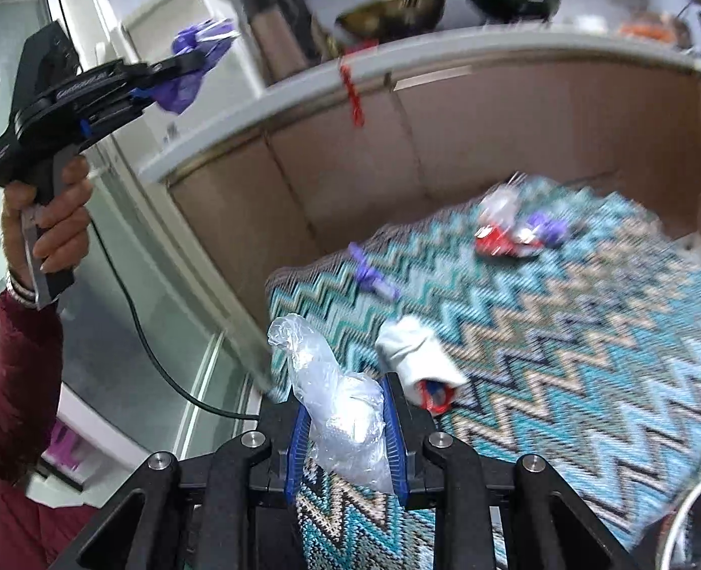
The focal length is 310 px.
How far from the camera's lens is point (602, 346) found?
242mm

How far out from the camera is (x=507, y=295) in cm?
35.6

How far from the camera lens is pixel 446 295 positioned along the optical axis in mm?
401

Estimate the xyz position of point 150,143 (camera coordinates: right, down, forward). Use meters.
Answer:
(-0.436, -0.318, 0.529)

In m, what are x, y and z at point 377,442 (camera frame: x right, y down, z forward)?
(0.008, 0.048, 0.086)

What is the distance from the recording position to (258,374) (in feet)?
3.366

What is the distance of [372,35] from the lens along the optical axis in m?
0.651

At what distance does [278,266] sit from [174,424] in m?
0.505

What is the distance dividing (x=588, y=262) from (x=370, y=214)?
0.446 meters

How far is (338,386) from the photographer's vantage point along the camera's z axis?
0.091 m

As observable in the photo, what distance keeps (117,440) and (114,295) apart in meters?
0.364

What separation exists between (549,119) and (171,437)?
3.898 feet

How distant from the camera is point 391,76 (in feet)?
1.604

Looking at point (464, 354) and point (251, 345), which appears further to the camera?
point (251, 345)

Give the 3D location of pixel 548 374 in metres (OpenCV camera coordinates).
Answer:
(0.196, 0.085, 0.253)

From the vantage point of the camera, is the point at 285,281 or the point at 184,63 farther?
the point at 285,281

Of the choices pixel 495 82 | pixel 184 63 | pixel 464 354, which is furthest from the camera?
pixel 495 82

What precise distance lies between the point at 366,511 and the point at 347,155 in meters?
0.582

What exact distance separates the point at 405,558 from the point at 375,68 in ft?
2.249

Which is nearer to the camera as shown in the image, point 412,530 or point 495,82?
point 412,530

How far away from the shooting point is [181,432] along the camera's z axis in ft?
2.200

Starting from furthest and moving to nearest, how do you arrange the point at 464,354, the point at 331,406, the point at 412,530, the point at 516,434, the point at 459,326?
the point at 459,326, the point at 464,354, the point at 516,434, the point at 412,530, the point at 331,406

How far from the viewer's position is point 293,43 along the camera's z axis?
0.477 meters
